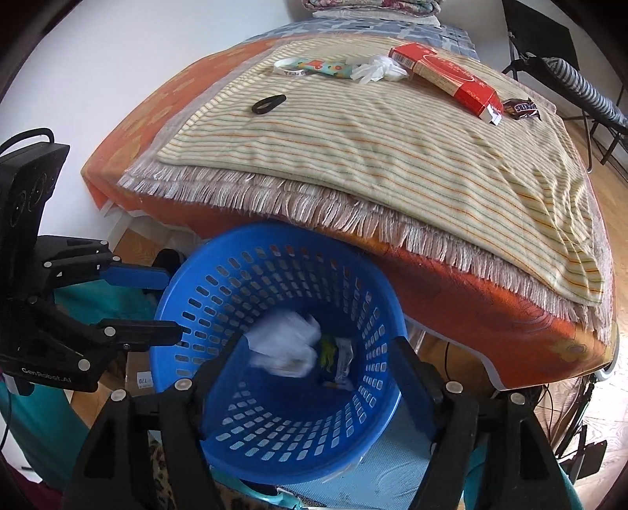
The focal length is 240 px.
### Which is nearer in depth, the surface at (260,92) or the surface at (383,292)?
The surface at (383,292).

### At what distance from the camera does the surface at (133,345) appear?
~10.5cm.

### Need depth of the surface at (381,332) from the camera.
~22.7cm.

